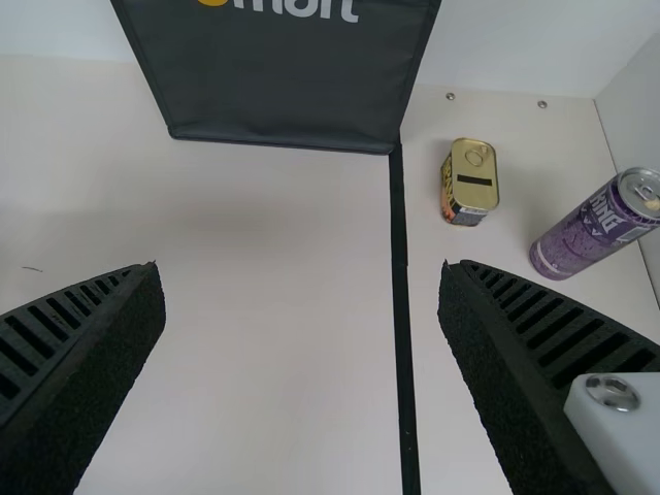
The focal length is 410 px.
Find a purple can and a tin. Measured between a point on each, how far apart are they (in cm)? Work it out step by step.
Purple can: pixel (592, 230), depth ≈ 39.3 cm
Tin: pixel (470, 180), depth ≈ 48.0 cm
Difference across the image ≈ 11.0 cm
Depth difference = 48.0 − 39.3 = 8.7 cm
Distance = √(difference across the image² + depth difference²) = √(11.0² + 8.7²) = 14.0 cm
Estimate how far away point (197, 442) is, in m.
0.38
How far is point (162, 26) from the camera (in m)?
0.39
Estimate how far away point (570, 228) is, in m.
0.42
